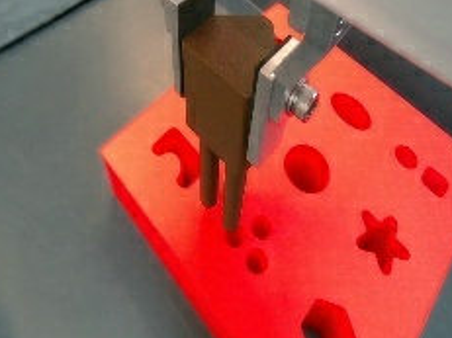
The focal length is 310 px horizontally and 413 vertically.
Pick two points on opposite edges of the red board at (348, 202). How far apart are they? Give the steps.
True span: about 24.2 cm
Edge pixels: (195, 309), (446, 135)
Span in the image = sqrt((446 - 195)^2 + (309 - 135)^2) = 305 px
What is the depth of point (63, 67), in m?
0.35
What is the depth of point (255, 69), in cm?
11.2
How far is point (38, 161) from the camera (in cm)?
29.4
